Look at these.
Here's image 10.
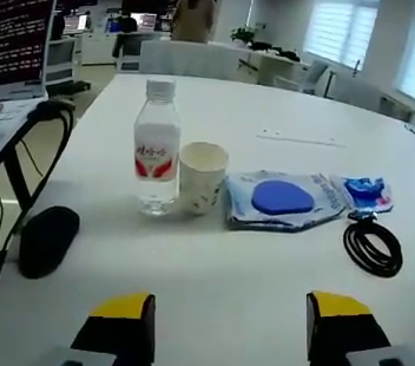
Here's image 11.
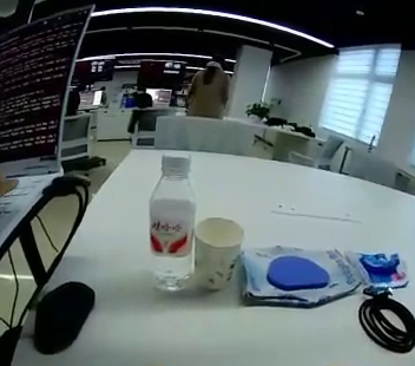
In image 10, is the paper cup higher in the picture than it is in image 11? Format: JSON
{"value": "yes"}
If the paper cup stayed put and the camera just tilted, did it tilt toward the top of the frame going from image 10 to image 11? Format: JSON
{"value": "yes"}
